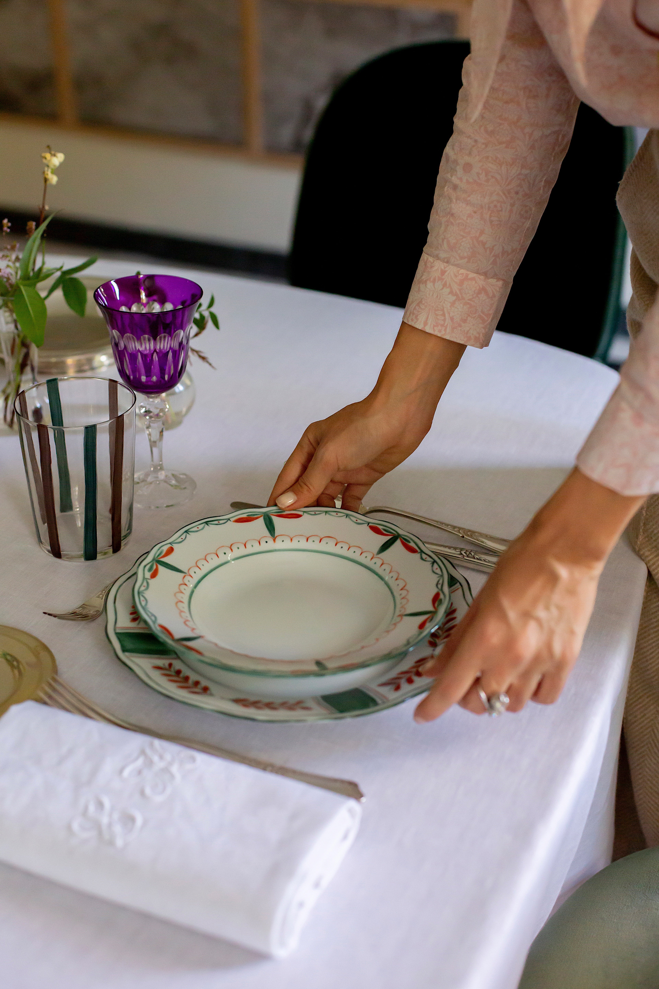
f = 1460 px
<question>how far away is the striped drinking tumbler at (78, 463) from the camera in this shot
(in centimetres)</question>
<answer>Roughly 108.8 cm.</answer>
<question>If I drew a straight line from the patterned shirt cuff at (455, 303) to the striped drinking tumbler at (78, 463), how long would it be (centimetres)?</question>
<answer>The distance is about 33.0 cm.</answer>
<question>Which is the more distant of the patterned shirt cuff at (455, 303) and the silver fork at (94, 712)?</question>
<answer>The patterned shirt cuff sits farther back.</answer>
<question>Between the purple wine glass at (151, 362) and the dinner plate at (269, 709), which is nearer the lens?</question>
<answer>the dinner plate</answer>
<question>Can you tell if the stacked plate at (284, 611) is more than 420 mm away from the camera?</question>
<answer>yep</answer>
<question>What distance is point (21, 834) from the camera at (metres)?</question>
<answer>It's roughly 0.836 m from the lens.</answer>
